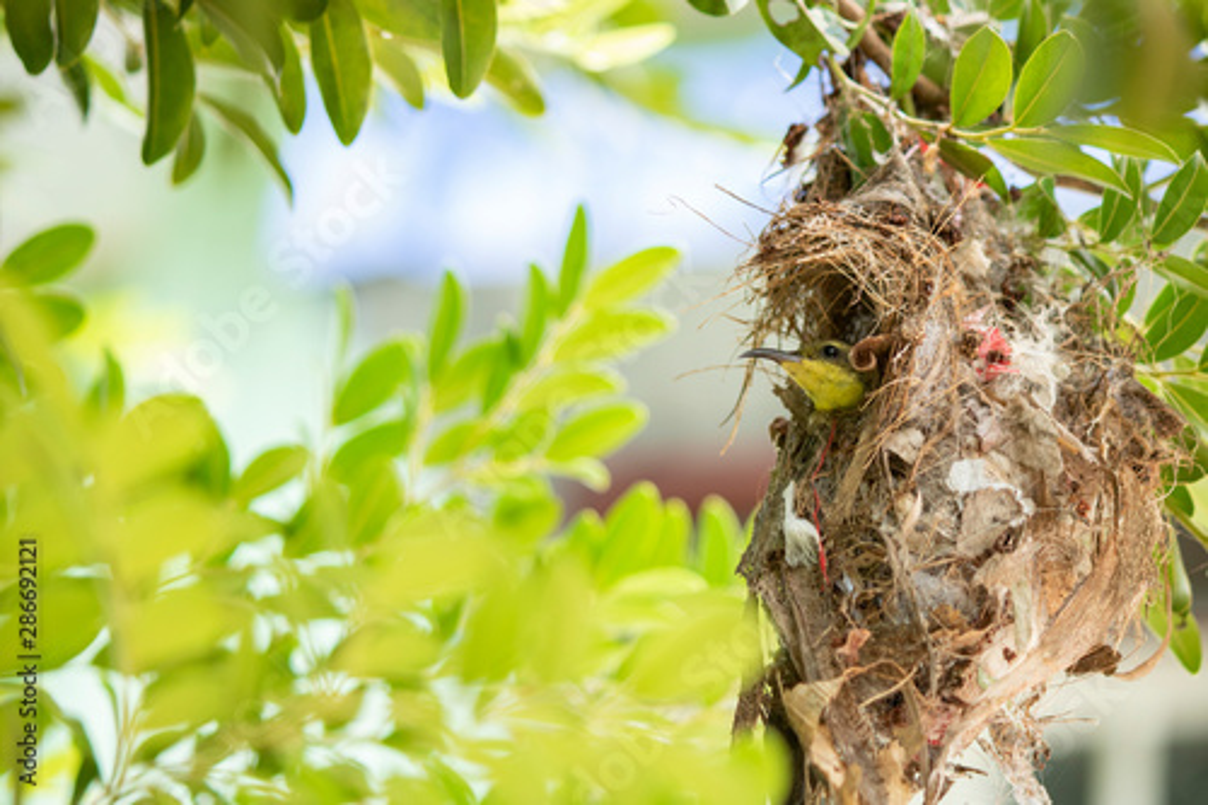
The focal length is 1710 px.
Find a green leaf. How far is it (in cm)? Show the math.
Pixel: (1057, 160)
Edges: (991, 141), (1127, 187)
Size in the image = √((1127 − 991)² + (187 − 141)²) = 144 px
Physical size ≈ 4.3 cm
Depth = focal length × physical size / size in the image = 1710 × 4.3 / 144 = 51.1 cm
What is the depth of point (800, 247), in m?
0.550
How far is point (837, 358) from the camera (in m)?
0.565
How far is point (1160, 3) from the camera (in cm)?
51.3
